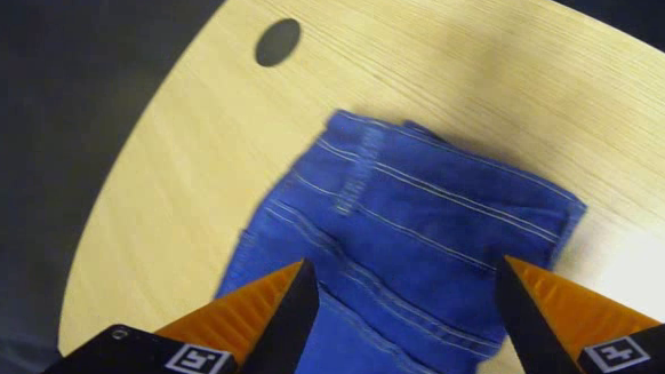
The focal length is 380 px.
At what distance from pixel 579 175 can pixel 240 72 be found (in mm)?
299

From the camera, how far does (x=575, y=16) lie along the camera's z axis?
0.563ft

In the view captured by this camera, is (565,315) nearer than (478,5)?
Yes

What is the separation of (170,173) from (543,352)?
363 mm

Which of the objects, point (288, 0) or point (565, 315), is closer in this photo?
point (565, 315)

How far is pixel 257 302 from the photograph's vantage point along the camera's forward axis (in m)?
0.121

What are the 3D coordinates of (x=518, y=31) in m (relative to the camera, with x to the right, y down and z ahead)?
(0.118, -0.111, 0.193)

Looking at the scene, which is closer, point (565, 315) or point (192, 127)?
point (565, 315)

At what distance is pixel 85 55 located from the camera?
0.293m

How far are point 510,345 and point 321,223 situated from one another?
0.471ft

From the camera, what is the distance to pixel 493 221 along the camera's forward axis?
181mm

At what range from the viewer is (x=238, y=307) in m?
0.117

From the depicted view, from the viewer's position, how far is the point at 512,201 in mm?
178

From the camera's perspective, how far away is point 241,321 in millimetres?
107

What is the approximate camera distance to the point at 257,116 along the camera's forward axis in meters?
0.302

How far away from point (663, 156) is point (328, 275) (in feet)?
0.700

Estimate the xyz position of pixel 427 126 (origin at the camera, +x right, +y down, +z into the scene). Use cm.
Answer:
(5.9, -4.2, 21.8)

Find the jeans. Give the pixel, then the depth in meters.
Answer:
(392, 243), 0.210 meters
